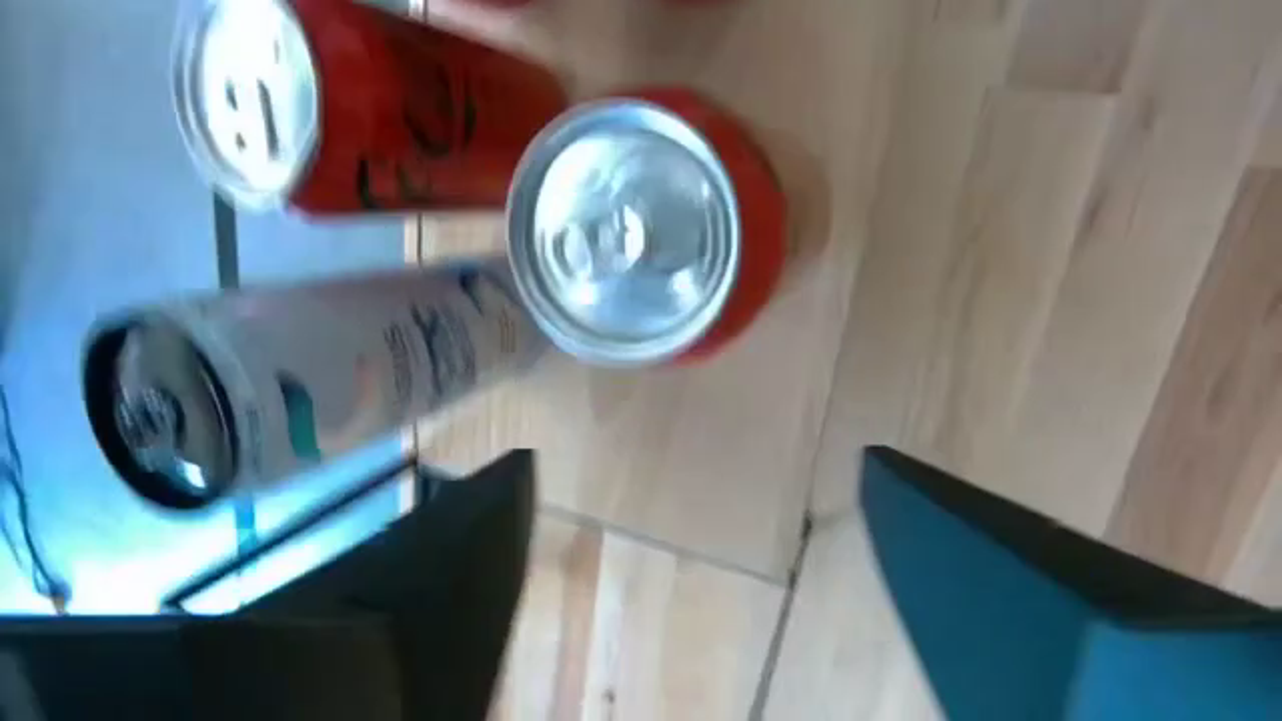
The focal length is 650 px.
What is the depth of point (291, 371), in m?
0.16
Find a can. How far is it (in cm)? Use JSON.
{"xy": [648, 207], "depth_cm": 13.5}
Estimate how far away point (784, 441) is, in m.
0.26
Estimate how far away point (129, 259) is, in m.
1.79
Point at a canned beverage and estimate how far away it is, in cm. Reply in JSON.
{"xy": [247, 381], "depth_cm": 15.4}
